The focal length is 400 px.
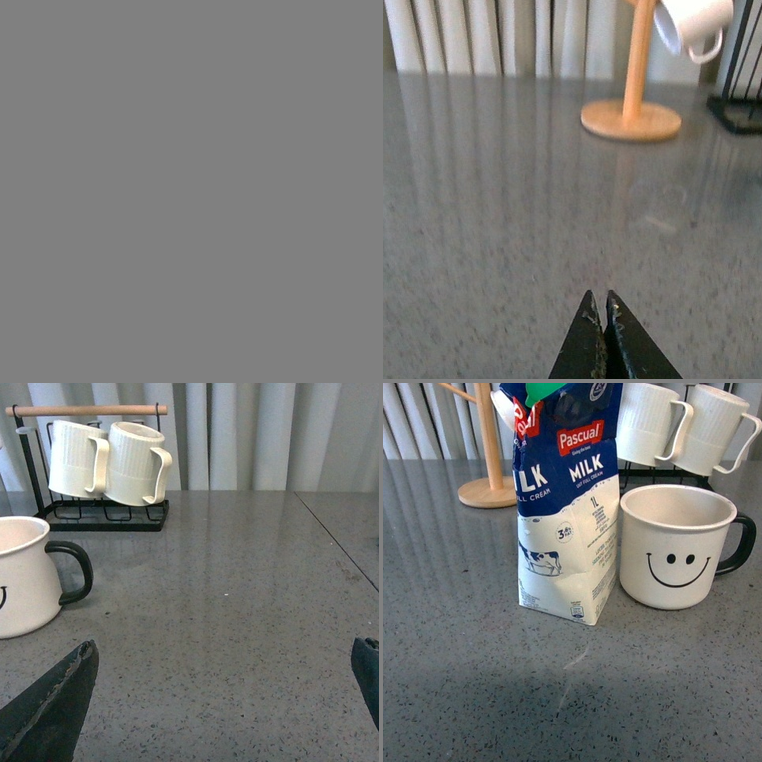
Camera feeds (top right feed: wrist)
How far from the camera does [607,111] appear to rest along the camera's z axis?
52.9 cm

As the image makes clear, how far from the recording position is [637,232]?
31.1 centimetres

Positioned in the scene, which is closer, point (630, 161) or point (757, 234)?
point (757, 234)

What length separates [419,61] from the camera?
0.713m

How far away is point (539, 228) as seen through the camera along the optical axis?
0.305 metres

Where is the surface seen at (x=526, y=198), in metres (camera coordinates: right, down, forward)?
(-0.041, 0.008, 0.347)

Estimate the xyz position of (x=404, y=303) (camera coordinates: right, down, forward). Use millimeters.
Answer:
(-99, 67, 229)

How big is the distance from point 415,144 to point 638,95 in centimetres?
27.0

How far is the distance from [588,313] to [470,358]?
13.7cm

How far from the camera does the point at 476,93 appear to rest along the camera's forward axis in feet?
2.037

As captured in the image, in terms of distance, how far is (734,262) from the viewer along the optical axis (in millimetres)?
285

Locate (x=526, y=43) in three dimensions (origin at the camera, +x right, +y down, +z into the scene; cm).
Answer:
(-8.1, -25.1, 70.3)

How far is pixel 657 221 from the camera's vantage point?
1.067 ft

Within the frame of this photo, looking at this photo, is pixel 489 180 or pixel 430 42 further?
pixel 430 42

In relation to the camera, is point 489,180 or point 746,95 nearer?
point 489,180

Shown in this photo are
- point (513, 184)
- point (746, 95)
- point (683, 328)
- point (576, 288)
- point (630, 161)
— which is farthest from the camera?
point (746, 95)

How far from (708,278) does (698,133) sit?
0.290 meters

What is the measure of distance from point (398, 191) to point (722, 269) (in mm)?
269

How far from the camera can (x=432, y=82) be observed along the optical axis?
25.84 inches

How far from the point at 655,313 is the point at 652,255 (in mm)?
56

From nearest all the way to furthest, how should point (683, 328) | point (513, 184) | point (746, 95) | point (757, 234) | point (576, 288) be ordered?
point (683, 328) → point (576, 288) → point (757, 234) → point (513, 184) → point (746, 95)

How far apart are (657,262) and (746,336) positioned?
0.242ft

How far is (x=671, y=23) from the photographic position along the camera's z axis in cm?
48.1
